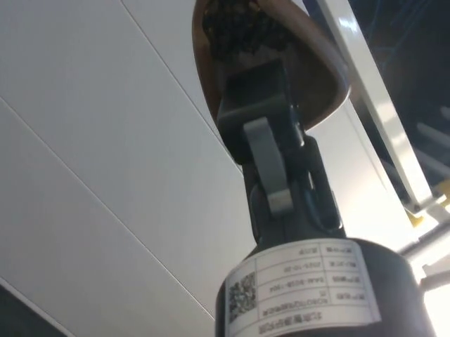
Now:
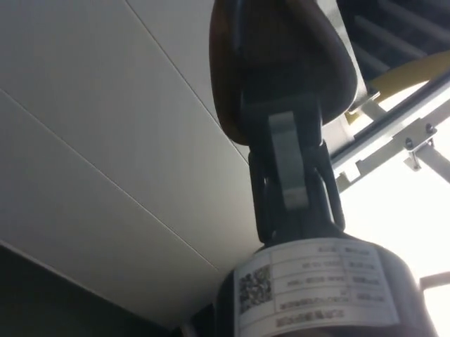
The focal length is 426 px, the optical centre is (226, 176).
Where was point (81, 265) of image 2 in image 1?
out of view
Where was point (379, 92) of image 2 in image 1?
[443, 196]
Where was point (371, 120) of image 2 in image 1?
[436, 224]
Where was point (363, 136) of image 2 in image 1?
[427, 240]
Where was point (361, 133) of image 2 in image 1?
[425, 237]
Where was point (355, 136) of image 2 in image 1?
[419, 240]
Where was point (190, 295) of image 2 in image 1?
out of view
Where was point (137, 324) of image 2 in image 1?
out of view
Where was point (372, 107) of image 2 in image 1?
[436, 210]
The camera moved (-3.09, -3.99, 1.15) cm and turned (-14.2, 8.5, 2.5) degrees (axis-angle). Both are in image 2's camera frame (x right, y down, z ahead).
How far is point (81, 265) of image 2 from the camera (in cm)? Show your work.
Match in image 1: out of view, so can't triangulate
Depth by eye: about 131.7 cm
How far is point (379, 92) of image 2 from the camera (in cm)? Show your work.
Match in image 1: (443, 196)
Lens distortion: small
With the camera's turn undone = (443, 196) rotated by (14.2, -8.5, -2.5) degrees = (370, 83)
Disparity in x = 370 - 379 = -9 px, too small to triangulate
Depth by eye: about 162.7 cm
